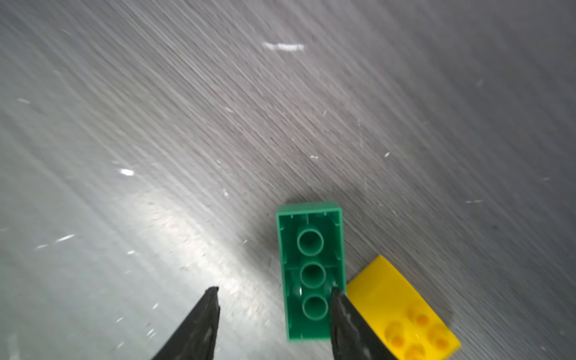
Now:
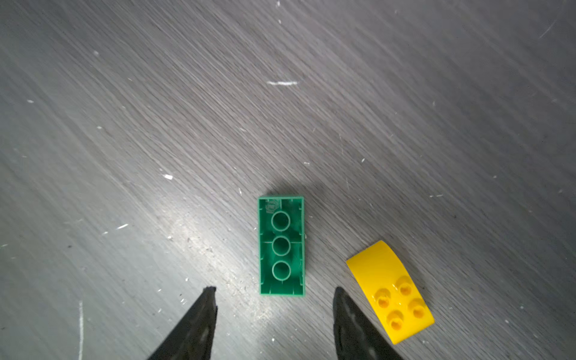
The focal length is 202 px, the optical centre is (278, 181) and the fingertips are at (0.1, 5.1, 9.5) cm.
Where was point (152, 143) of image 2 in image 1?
[102, 125]
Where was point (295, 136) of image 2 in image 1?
[300, 120]
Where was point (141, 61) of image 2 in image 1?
[83, 6]
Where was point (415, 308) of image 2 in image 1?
[438, 337]
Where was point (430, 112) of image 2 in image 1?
[475, 93]
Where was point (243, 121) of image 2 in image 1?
[229, 99]
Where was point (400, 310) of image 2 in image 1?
[420, 343]
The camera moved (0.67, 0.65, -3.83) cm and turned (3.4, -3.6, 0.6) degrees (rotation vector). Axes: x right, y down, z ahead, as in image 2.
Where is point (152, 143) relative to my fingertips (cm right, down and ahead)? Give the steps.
In image 1: (102, 125)
Lens distortion: small
With the camera's turn undone = (102, 125) rotated by (-3.4, 3.6, -0.6) degrees = (125, 142)
Parallax in x = 125 - 152 = -27 px
Pixels from centre = 125 - 278 = -153 px
Depth = (focal length * move right - pixels from centre * move ahead) / parallax = (202 * 0.67 - (-153) * (-3.83)) / (-27) = (135.34 - 585.99) / (-27) = -450.65 / (-27) = 16.7 cm
Right of the camera ≈ -10.4 cm
Down from the camera ≈ -2.9 cm
From the fingertips = (right, down, depth) - fingertips = (-10.4, -2.9, 16.7) - (0.1, 5.1, 9.5) = (-10.5, -8.0, 7.2) cm
Between the fingers? no
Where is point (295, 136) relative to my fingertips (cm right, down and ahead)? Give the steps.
In image 1: (300, 120)
Lens distortion: small
With the camera's turn undone = (300, 120) rotated by (-3.4, 3.6, -0.6) degrees = (312, 132)
Parallax in x = 312 - 295 = 17 px
Pixels from centre = 312 - 278 = 34 px
Depth = (focal length * move right - pixels from centre * move ahead) / parallax = (202 * 0.67 - 34 * (-3.83)) / 17 = (135.34 - (-130.22)) / 17 = 265.56 / 17 = 15.6 cm
Right of the camera ≈ 1.3 cm
Down from the camera ≈ -3.3 cm
From the fingertips = (right, down, depth) - fingertips = (1.3, -3.3, 15.6) - (0.1, 5.1, 9.5) = (1.2, -8.4, 6.1) cm
Between the fingers? no
